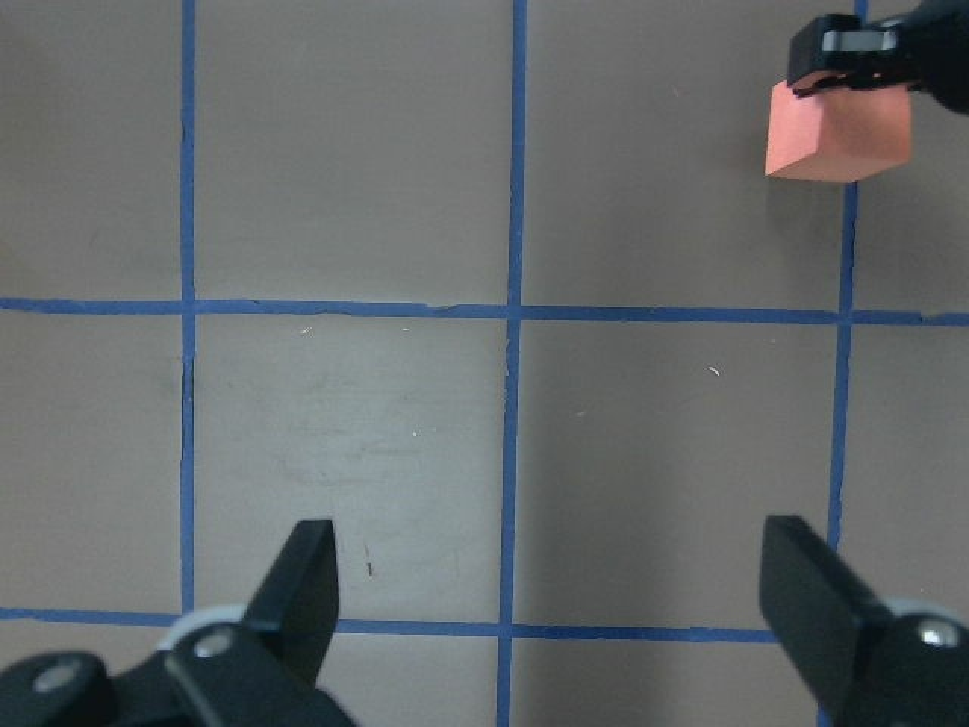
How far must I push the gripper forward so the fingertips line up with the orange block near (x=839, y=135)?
28.2 cm or so.
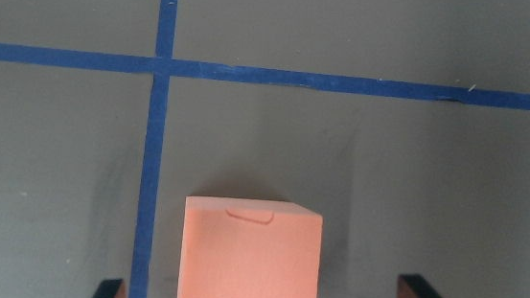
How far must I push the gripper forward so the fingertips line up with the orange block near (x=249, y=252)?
3.0 cm or so.
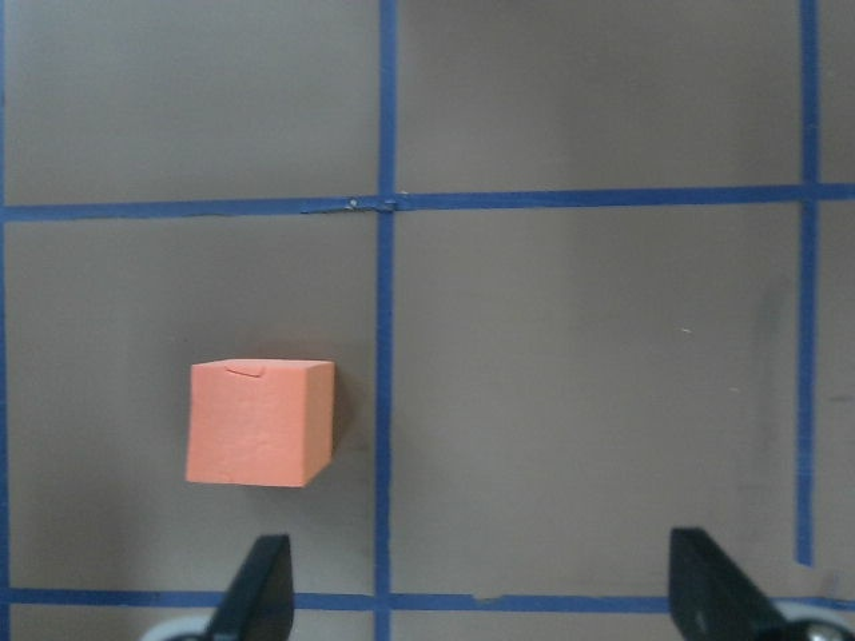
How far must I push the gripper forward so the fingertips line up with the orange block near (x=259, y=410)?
15.1 cm or so.
